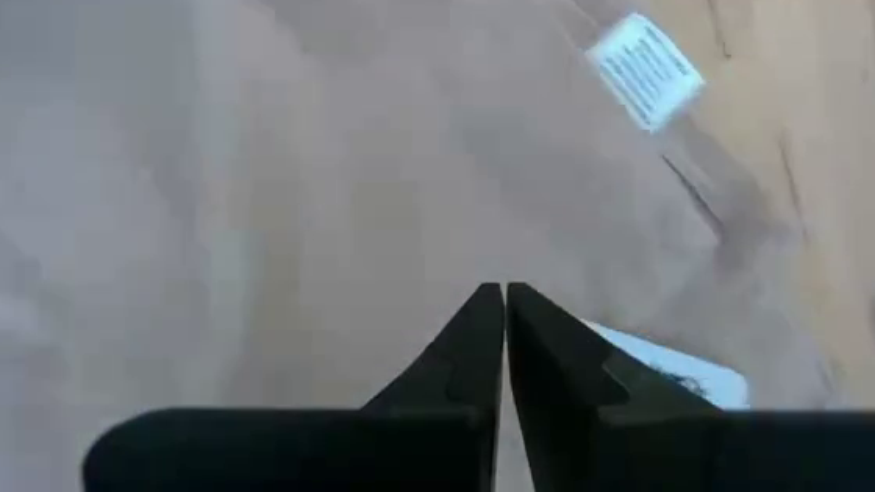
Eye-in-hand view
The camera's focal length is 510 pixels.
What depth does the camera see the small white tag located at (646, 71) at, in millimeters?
I'd say 135mm.
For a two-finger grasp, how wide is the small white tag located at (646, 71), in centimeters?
Around 2.8cm, I'd say.
